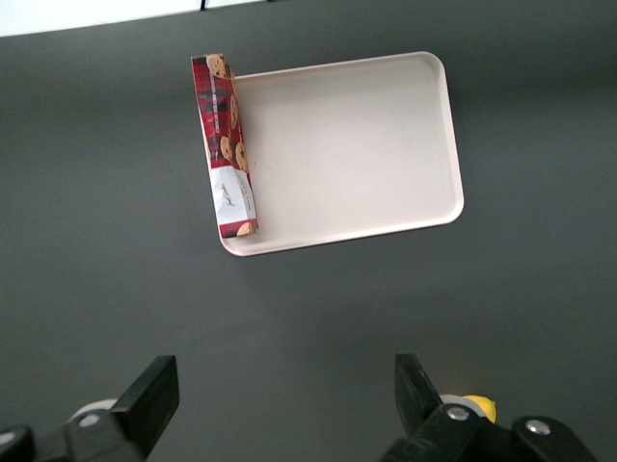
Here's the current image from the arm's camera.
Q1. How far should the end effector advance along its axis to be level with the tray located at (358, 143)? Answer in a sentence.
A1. Measured along the approach axis, the fingertips are short of the tray by 41.1 centimeters.

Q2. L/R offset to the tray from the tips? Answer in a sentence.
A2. Lining my fingers up with the tray takes a sideways move of 8.3 centimeters to the right.

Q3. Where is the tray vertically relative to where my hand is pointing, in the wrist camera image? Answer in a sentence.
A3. In the eye-in-hand camera, the up/down gap between the gripper's aim and the tray is 12.2 centimeters up.

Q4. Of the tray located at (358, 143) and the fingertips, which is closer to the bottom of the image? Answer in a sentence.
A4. The fingertips are closer to the bottom edge than the tray located at (358, 143).

